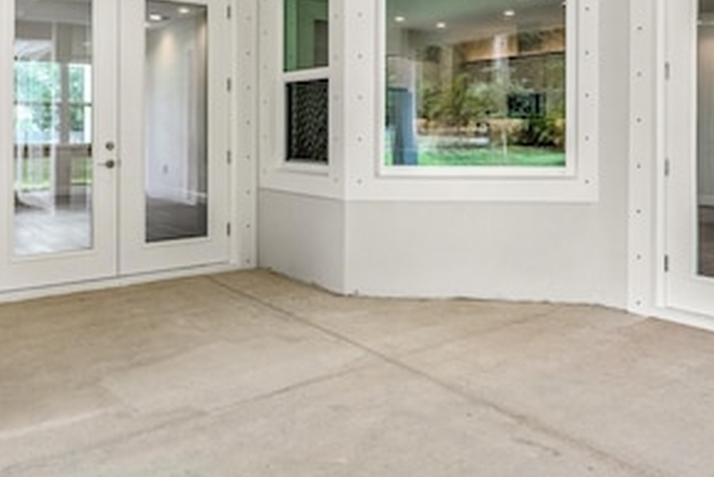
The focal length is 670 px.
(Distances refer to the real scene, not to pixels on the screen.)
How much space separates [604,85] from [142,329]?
10.8 ft

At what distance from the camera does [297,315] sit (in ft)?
14.5

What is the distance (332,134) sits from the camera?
485cm

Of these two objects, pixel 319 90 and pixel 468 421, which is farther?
pixel 319 90

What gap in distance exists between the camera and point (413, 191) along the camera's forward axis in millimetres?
4692

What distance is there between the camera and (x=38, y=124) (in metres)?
4.77

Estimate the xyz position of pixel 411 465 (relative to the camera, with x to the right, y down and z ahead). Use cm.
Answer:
(20, 78, 251)

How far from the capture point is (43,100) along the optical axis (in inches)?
187

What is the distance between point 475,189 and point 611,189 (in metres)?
0.89

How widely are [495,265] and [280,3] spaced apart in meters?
2.72

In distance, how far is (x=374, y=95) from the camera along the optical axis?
466cm

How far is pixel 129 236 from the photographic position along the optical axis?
526 cm

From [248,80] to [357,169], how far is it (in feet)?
5.01

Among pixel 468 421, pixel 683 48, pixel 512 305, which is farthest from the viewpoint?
pixel 512 305

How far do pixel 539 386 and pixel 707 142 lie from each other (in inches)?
74.6

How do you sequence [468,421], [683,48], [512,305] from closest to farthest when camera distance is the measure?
[468,421] < [683,48] < [512,305]

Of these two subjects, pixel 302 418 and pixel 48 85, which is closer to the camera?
pixel 302 418

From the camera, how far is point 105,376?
342 cm

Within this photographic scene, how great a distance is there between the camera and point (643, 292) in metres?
4.27

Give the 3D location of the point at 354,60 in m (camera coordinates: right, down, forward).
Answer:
(-0.01, -1.28, 4.63)

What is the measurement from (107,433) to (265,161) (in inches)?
123

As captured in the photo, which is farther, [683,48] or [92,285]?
[92,285]

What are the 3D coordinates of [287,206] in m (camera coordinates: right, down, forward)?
(-0.54, -0.29, 5.40)
